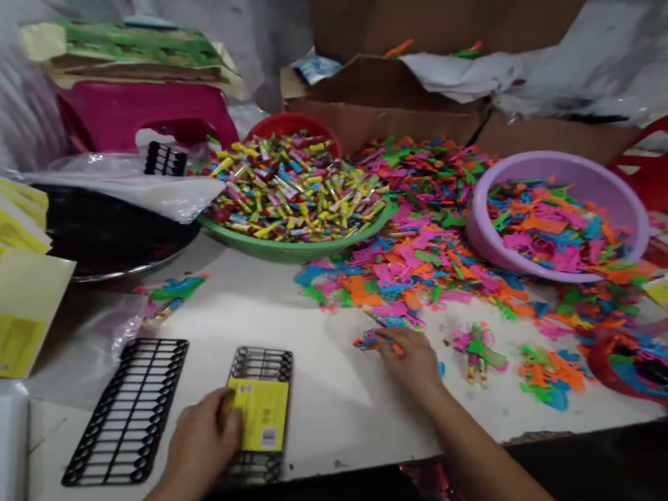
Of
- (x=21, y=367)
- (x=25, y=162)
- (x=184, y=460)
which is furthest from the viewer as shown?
(x=25, y=162)

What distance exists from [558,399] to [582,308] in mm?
276

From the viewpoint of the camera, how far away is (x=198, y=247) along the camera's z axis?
54.1cm

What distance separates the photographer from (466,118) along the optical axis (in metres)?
0.823

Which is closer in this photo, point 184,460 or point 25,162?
point 184,460

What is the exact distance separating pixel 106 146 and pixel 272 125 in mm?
341

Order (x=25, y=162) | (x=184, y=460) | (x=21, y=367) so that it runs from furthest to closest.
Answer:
(x=25, y=162), (x=21, y=367), (x=184, y=460)

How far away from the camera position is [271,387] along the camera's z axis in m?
0.360

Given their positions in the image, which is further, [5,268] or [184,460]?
[5,268]

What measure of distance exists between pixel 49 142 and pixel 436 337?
856 mm

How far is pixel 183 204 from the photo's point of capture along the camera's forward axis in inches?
15.27

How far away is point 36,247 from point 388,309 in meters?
0.518

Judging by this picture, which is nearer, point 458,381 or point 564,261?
point 458,381

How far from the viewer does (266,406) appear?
1.108ft

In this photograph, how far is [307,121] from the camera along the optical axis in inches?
28.56

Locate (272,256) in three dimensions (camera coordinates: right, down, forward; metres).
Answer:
(-0.104, 0.016, 0.494)

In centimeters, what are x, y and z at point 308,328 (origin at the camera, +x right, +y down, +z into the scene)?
(-4.3, 17.4, 46.9)

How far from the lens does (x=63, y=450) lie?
10.82 inches

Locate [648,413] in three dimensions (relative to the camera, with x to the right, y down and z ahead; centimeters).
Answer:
(50.1, 34.5, 44.9)

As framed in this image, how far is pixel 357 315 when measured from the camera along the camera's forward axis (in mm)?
499

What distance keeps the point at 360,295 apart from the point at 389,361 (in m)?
0.183

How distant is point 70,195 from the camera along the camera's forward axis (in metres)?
0.348

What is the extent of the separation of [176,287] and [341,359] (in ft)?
1.035
